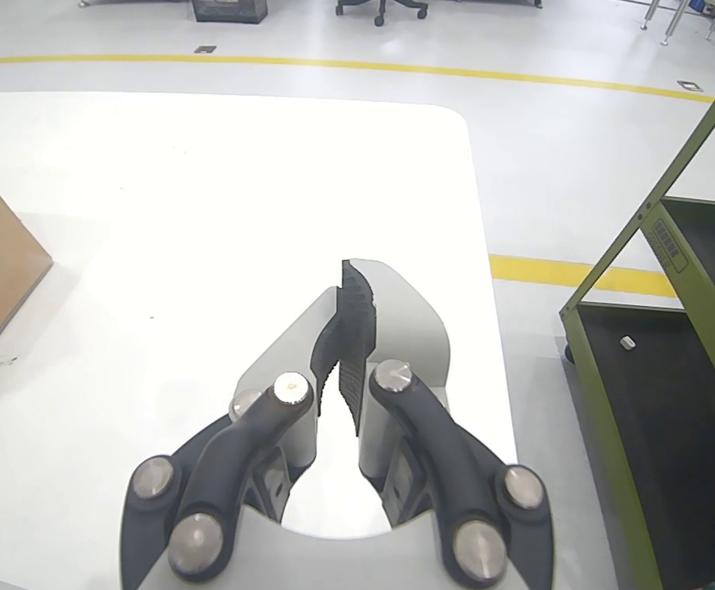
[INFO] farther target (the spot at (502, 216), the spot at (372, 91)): spot at (372, 91)
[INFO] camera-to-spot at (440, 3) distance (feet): 8.9
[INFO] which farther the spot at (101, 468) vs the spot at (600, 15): spot at (600, 15)
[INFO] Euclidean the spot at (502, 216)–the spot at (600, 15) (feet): 8.9
